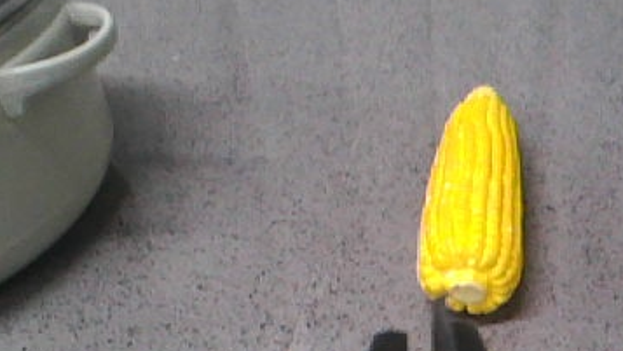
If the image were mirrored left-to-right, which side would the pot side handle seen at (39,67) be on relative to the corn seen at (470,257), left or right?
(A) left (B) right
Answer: (B) right
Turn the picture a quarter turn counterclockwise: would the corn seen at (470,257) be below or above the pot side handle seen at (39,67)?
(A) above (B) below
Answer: (A) above
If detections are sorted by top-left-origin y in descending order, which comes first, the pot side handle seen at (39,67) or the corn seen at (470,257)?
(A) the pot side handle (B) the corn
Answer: (B) the corn
